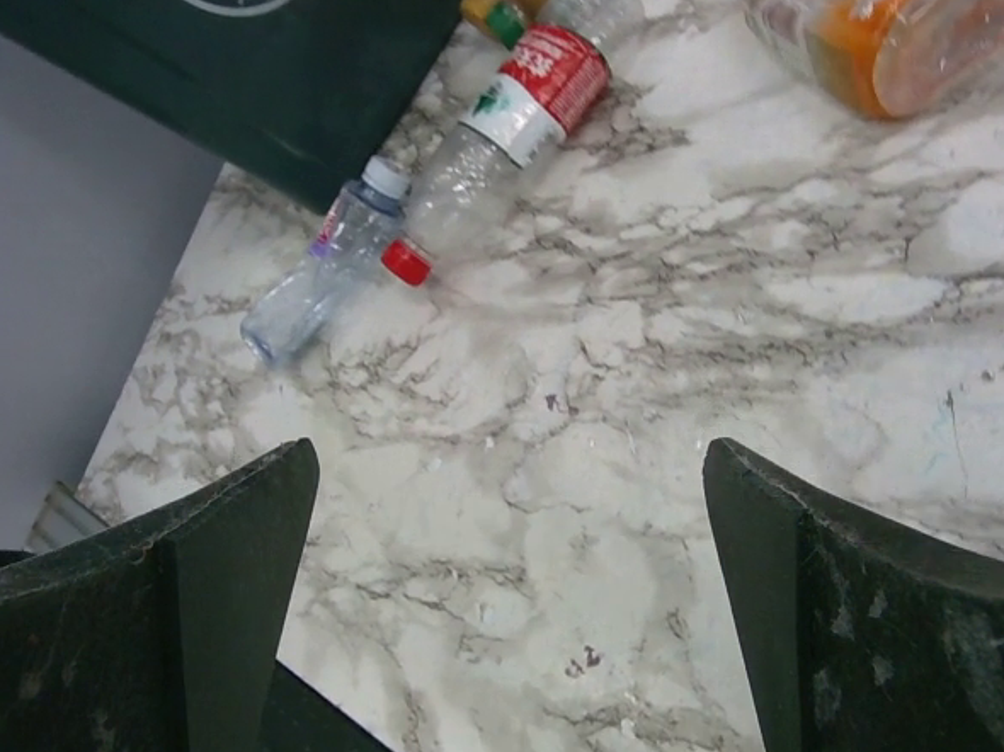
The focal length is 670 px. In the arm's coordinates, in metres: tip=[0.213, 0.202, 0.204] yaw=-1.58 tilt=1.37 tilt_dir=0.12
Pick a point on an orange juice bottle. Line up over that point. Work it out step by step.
Orange juice bottle: at (889, 33)
Where the gripper would land: (753, 575)
Gap right in the picture ≈ 0.109 m
Gap up in the picture ≈ 0.197 m
Picture right, in the arm's axes = (cos(yaw), sin(yaw)) = (cos(-1.58), sin(-1.58)) = (-0.009, -1.000)
Picture up, in the arm's axes = (-sin(yaw), cos(yaw)) = (1.000, -0.009)
Move = gap right × picture right + gap up × picture up = 0.109 × (-0.009, -1.000) + 0.197 × (1.000, -0.009) = (0.196, -0.111) m
Target = tip + move = (0.213, 0.202) + (0.196, -0.111) = (0.409, 0.091) m
Length of the move = √(0.196² + (-0.111)²) = 0.225 m
Lined up before moving (within 0.02 m)? 0.225 ≥ 0.02, so no
